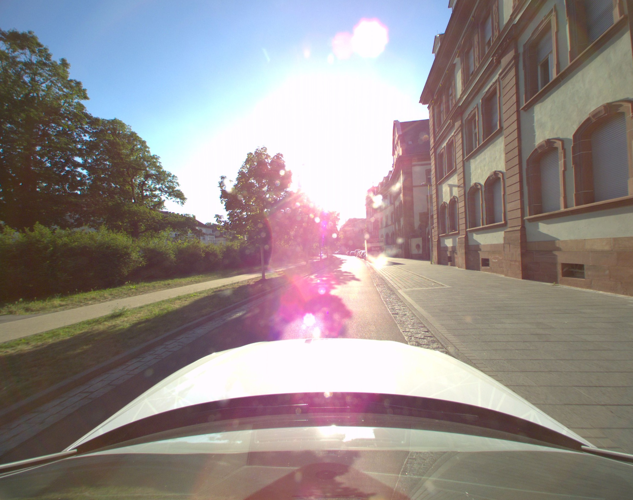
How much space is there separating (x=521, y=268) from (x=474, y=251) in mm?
4494

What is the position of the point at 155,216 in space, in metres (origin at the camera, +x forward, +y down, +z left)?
(41.16, -5.52, 28.76)

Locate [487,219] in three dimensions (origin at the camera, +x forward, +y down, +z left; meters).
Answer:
(12.38, -1.48, -8.70)

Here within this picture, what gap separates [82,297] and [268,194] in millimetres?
7773

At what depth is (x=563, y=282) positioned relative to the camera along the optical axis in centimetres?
780

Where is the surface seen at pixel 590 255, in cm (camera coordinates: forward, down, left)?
(679, 21, -773)

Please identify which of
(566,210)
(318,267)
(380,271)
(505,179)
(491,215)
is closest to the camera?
(566,210)

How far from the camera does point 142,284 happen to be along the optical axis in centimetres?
1119

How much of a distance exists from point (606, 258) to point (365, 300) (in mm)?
6544

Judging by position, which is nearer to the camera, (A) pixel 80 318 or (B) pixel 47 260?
(A) pixel 80 318

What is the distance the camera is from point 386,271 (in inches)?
649

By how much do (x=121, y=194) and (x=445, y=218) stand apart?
41823 mm

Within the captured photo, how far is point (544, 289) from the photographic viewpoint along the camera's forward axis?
726 centimetres

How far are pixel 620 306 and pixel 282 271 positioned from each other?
16229 mm

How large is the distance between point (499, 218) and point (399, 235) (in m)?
30.3

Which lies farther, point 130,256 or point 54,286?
point 130,256

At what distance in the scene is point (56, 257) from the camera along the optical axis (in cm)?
884

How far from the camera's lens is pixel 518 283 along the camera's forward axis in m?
8.45

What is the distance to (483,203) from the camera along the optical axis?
1278 centimetres

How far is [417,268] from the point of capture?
17213 millimetres

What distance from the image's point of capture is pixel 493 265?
1193cm

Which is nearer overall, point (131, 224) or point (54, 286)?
point (54, 286)

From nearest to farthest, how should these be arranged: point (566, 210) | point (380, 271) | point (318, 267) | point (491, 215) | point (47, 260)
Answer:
point (566, 210) < point (47, 260) < point (491, 215) < point (380, 271) < point (318, 267)
